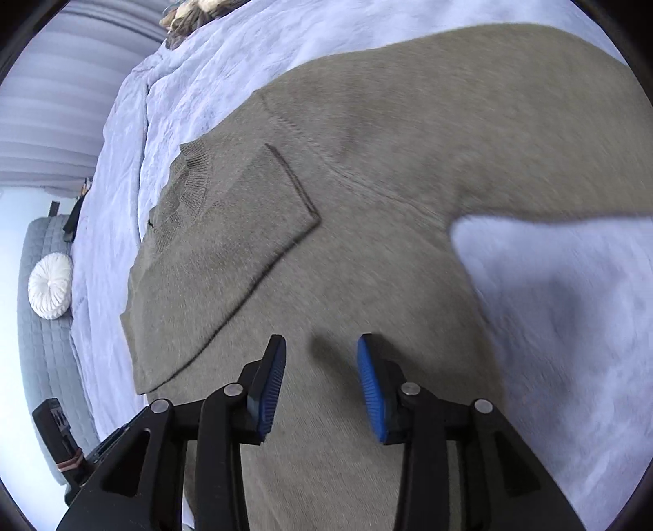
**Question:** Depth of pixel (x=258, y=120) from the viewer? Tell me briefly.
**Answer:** The picture puts pixel (x=258, y=120) at a depth of 8.1 inches.

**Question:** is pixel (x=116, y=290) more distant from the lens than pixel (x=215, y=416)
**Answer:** Yes

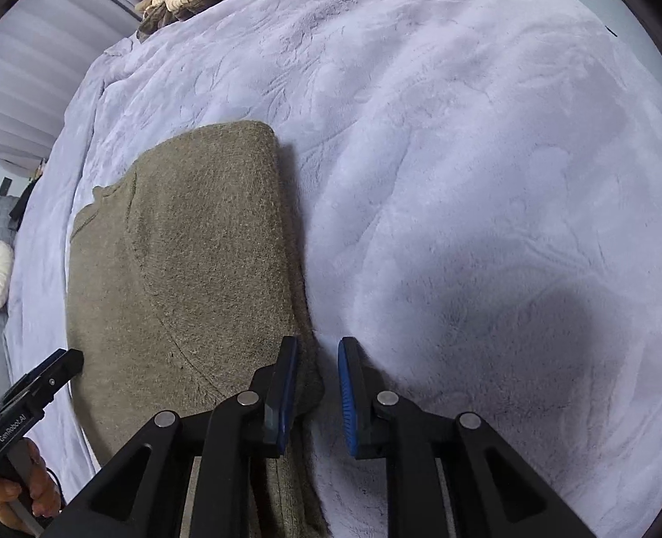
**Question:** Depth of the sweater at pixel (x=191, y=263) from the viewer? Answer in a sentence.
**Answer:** The picture puts the sweater at pixel (x=191, y=263) at a depth of 4.8 inches.

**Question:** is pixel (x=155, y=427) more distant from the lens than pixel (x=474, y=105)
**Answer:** No

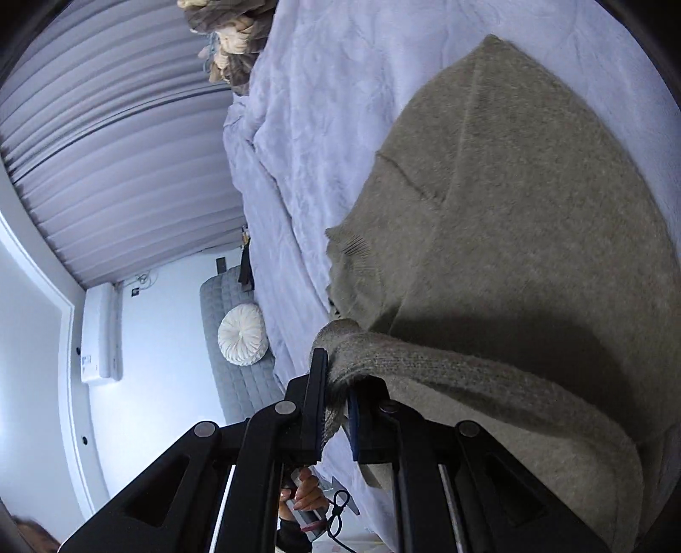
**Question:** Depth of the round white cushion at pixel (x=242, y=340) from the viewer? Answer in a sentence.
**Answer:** The picture puts the round white cushion at pixel (x=242, y=340) at a depth of 54.7 inches.

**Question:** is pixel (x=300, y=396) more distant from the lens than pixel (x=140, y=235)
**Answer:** No

